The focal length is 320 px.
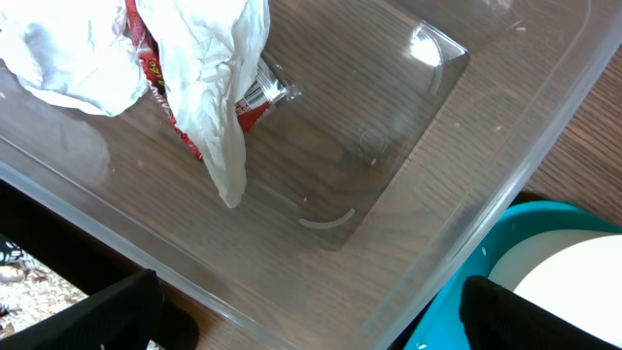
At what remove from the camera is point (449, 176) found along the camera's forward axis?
0.208 m

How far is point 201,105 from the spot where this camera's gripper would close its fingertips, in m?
0.111

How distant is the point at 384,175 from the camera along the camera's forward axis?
21.1 cm

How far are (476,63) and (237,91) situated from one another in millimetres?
148

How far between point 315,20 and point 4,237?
0.258 m

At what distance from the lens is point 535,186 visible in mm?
206

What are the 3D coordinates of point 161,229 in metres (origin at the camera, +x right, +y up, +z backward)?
(-0.109, -0.039, -0.227)

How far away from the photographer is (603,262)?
6.28 inches

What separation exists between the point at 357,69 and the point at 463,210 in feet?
0.384

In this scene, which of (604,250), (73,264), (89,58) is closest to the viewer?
(604,250)

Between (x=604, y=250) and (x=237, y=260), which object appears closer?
(x=604, y=250)

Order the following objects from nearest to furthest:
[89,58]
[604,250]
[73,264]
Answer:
[604,250] → [89,58] → [73,264]

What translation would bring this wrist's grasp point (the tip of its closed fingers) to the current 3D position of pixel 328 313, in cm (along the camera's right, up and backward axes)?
(1.3, -6.6, -13.4)

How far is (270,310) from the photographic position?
23.2 centimetres

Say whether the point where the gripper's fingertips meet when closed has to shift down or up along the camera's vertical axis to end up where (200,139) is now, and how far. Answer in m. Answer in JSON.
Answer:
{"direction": "up", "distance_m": 0.052}

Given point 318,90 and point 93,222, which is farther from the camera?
point 93,222

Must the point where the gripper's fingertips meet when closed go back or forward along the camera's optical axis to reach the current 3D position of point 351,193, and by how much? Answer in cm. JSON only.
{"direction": "forward", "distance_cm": 11.8}

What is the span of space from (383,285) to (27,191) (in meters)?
0.266

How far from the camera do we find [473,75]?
7.77 inches

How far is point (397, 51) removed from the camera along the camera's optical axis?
0.647 ft

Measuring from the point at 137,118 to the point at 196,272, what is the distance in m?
0.117

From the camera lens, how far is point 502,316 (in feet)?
0.249

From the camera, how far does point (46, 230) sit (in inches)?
8.91

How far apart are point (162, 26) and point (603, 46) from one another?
0.842 ft

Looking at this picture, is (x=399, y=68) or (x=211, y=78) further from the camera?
(x=399, y=68)

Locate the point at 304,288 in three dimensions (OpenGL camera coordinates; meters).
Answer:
(-0.006, -0.081, -0.227)

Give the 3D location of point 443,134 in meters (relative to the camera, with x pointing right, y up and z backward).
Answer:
(0.085, 0.027, -0.204)
